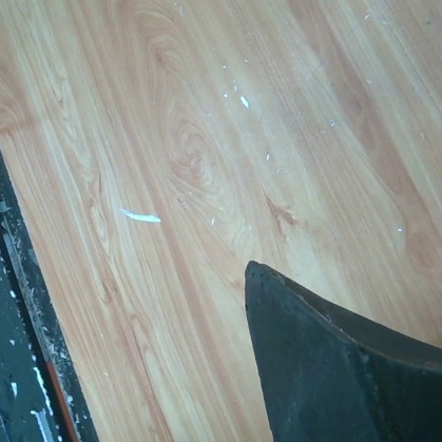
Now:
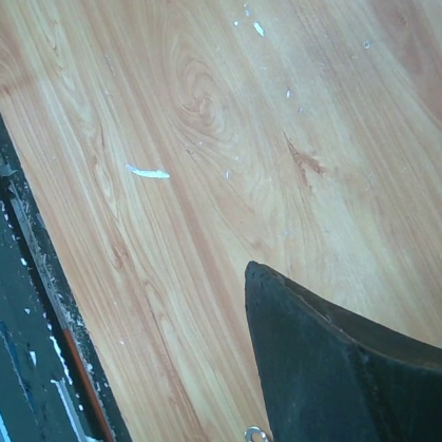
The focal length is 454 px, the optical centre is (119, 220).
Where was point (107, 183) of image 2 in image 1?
[101, 223]
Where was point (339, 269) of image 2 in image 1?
hidden
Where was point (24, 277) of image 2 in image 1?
[12, 309]
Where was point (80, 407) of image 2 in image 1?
[59, 438]
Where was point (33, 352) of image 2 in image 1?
[14, 383]
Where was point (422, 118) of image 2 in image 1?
[375, 184]
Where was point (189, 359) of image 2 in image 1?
[170, 389]
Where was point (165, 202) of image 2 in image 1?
[155, 243]
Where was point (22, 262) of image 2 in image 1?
[11, 294]
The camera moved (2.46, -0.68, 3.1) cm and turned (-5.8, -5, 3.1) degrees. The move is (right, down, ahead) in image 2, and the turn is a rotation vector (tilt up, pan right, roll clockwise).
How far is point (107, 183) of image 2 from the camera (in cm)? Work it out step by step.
Same point in image 1: (101, 223)
Lens distortion: small
Without the rotation = (101, 223) rotated by (5.8, 5, -3.1) degrees = (140, 177)
Disparity in x = 140 − 107 = 33 px
Pixels from centre = 140 − 119 = 21 px
Depth = (focal length × move right − pixels from centre × move ahead) / disparity = (454 × 2.46 − 21 × 3.1) / 33 = (1116.84 − 65.1) / 33 = 1051.74 / 33 = 31.9 cm
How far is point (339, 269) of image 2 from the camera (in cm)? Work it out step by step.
Same point in image 1: hidden, so can't triangulate
Depth by eye ≈ 23.1 cm
